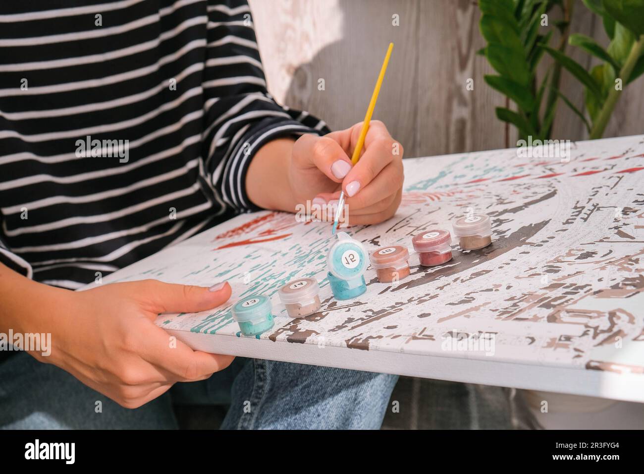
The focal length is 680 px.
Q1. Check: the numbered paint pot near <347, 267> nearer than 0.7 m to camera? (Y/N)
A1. Y

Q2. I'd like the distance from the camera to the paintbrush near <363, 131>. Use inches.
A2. 22.8 in

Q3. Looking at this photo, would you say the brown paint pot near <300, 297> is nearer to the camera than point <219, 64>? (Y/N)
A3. Y

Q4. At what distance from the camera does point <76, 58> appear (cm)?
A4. 70.2 cm

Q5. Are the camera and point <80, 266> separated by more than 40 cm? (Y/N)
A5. Y

